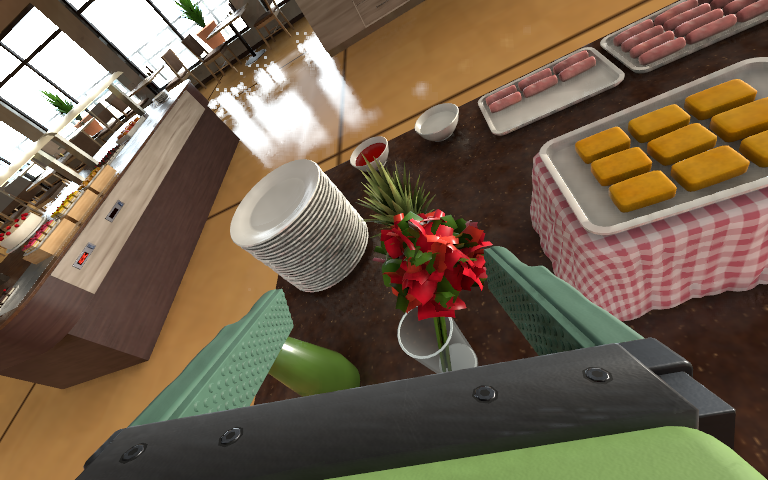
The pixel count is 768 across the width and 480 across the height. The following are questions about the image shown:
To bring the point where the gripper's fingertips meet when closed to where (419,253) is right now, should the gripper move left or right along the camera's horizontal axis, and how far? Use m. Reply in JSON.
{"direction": "right", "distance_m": 0.034}

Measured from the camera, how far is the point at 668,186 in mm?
361

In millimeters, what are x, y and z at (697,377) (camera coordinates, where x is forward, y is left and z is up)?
(389, -366, -160)

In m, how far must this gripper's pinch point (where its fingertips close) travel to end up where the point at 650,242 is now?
0.336

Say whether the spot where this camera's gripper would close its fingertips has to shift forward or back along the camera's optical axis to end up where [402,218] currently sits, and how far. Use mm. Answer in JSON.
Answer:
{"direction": "forward", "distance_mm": 185}

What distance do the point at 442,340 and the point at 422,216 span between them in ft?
0.669

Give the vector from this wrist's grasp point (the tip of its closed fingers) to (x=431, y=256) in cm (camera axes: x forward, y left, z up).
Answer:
(14.0, -4.5, 1.1)

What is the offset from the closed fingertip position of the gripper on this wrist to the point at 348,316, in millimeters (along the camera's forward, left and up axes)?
(502, 74, -130)

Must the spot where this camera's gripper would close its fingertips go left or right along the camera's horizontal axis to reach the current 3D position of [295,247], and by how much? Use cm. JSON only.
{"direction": "left", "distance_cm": 17.2}

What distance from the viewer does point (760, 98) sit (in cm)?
38.4

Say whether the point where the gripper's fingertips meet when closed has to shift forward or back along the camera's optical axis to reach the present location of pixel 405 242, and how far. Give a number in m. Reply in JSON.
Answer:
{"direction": "forward", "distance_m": 0.151}

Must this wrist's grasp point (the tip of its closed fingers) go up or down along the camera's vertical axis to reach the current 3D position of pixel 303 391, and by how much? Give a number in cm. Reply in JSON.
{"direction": "down", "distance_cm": 20.3}

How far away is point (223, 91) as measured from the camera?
21.066 feet

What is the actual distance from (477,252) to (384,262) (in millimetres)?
100

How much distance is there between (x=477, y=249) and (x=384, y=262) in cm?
10.0

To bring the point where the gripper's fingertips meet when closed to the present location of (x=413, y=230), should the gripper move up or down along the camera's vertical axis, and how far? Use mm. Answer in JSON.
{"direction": "up", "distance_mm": 37}

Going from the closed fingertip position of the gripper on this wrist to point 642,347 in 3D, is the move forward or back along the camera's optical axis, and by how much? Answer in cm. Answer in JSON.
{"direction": "back", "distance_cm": 10.5}

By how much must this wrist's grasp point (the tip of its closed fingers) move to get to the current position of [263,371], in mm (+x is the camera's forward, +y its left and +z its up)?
(-39, 53, -30)

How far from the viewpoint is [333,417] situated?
65mm

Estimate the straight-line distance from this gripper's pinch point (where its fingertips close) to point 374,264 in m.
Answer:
0.553
